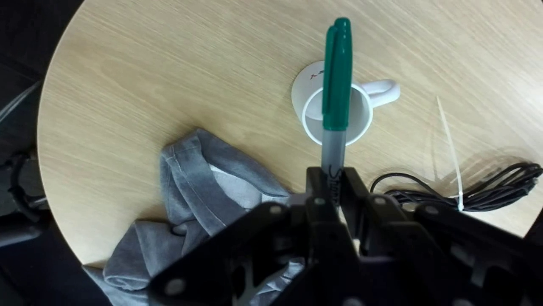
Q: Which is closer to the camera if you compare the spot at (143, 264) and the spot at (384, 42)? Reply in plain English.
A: Between the spot at (143, 264) and the spot at (384, 42), the lens is nearest to the spot at (384, 42).
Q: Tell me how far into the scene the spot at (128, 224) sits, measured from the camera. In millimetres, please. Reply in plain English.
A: The spot at (128, 224) lies at roughly 591mm from the camera.
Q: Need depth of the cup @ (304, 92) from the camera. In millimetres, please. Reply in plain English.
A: The cup @ (304, 92) is at a depth of 413mm.
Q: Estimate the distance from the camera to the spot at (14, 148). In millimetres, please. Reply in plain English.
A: Relative to the camera, the spot at (14, 148) sits at a depth of 1338mm.
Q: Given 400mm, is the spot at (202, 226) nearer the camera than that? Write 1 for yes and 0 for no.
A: 0
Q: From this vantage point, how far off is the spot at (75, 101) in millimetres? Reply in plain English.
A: The distance from the camera to the spot at (75, 101) is 479mm.
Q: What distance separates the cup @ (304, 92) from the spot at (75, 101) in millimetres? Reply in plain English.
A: Going straight from the cup @ (304, 92) to the spot at (75, 101) covers 352mm.
